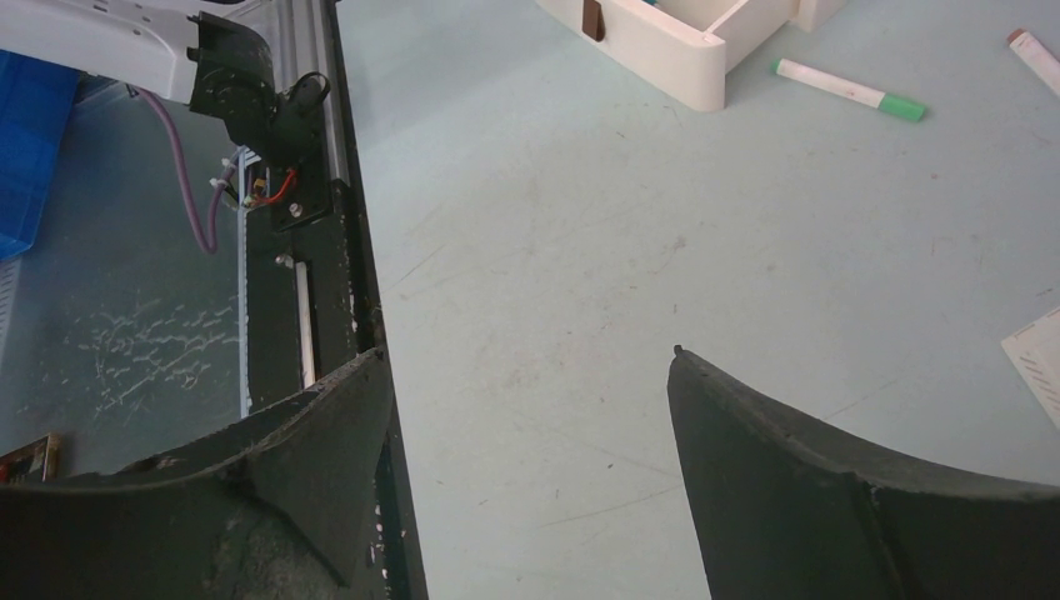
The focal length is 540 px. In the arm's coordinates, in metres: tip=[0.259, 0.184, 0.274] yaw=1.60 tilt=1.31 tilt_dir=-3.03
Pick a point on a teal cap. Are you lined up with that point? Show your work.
Teal cap: pixel (895, 105)
Where the gripper would land, going straight down: (635, 464)
Gap right in the picture: about 0.222 m
Gap up in the picture: about 0.258 m
Picture right, in the arm's axes = (cos(yaw), sin(yaw)) = (cos(1.60), sin(1.60)) = (-0.029, 1.000)
Picture up, in the arm's axes = (-sin(yaw), cos(yaw)) = (-1.000, -0.029)
Move = gap right * picture right + gap up * picture up = 0.222 * (-0.029, 1.000) + 0.258 * (-1.000, -0.029) = (-0.264, 0.215) m
New position = tip + move = (0.259, 0.184) + (-0.264, 0.215) = (-0.005, 0.399) m
Distance to move = sqrt((-0.264)^2 + 0.215^2) = 0.340 m
Lined up (within 0.02 m)? 0.340 >= 0.02, so no
